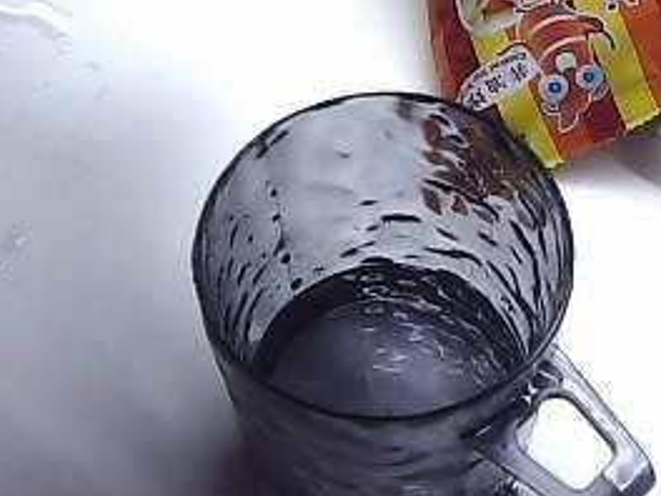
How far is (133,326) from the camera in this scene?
331mm

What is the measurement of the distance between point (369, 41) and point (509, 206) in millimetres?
141

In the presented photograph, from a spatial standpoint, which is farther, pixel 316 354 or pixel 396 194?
pixel 316 354

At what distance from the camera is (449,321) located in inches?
12.18

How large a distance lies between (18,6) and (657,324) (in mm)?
238

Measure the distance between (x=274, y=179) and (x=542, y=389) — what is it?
73 millimetres

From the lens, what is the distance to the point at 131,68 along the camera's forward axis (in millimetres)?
379

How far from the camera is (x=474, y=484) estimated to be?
0.826ft

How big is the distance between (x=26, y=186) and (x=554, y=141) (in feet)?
0.532

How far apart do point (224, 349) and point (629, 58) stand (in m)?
0.170

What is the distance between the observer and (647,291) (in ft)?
1.073

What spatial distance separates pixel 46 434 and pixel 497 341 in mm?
122

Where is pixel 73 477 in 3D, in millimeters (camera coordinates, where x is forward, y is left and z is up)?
(311, 66, -59)

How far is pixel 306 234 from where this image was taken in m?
0.276

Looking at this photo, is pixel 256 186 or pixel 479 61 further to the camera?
pixel 479 61

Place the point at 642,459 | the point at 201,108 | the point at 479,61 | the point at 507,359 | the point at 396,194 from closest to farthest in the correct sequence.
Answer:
the point at 642,459, the point at 396,194, the point at 507,359, the point at 479,61, the point at 201,108

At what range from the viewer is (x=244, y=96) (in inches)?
14.59

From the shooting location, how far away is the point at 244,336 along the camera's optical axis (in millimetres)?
273

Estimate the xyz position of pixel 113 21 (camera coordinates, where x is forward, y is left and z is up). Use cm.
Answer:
(39.0, 7.4, 7.8)

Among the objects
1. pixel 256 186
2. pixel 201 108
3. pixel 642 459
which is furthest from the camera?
pixel 201 108

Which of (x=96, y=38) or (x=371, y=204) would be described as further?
(x=96, y=38)

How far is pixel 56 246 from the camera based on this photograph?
0.346 metres

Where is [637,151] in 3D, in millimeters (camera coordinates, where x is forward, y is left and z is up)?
(351, -96, 30)
